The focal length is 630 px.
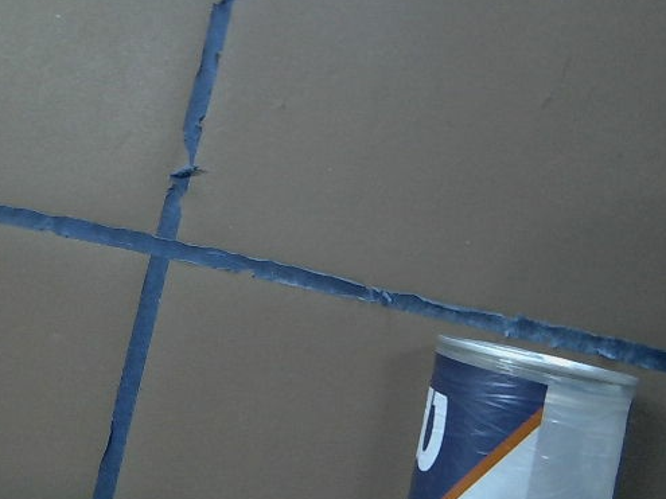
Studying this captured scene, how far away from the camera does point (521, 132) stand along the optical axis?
29.2cm

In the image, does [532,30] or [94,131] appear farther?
[94,131]

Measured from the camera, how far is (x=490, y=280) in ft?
0.94

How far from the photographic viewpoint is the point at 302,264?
11.73 inches

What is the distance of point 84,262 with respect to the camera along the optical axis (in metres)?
0.31

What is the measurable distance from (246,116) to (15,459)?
0.20m

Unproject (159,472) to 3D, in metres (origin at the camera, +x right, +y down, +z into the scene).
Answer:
(-0.083, 0.107, 0.296)

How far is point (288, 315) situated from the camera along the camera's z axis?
296 millimetres

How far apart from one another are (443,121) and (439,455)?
0.501 ft

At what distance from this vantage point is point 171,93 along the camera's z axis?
314mm

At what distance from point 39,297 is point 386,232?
175 mm

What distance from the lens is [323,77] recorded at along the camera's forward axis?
30.6cm

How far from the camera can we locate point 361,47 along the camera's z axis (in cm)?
30.5

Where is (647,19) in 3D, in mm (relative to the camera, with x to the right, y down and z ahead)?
(146, -106, 291)

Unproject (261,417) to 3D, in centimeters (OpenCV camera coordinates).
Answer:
(-3.4, 7.9, 29.3)

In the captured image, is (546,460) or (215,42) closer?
(546,460)

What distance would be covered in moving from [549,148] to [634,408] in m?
0.12

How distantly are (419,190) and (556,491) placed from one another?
0.14 meters

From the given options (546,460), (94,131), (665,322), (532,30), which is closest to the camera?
(546,460)

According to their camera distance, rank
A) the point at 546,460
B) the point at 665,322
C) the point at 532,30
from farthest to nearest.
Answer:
the point at 532,30 > the point at 665,322 > the point at 546,460

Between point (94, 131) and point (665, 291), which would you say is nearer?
point (665, 291)

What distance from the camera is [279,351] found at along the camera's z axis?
295mm

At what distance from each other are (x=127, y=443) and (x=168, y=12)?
0.21 meters
